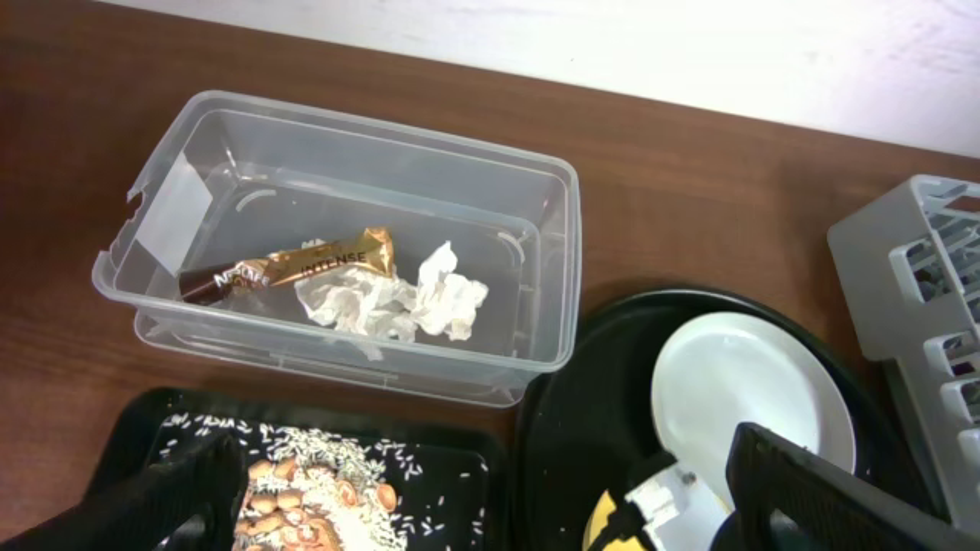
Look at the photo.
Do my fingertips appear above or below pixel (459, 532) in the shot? above
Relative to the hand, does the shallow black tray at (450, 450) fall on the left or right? left
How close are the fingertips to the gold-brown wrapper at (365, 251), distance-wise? approximately 330 mm
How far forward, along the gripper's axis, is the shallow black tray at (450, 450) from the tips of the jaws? approximately 222 mm
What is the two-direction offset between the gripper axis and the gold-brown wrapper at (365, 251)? left 102 mm; down 88 mm
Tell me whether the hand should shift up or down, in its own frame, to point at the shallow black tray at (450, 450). down
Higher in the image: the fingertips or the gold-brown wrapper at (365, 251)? the gold-brown wrapper at (365, 251)
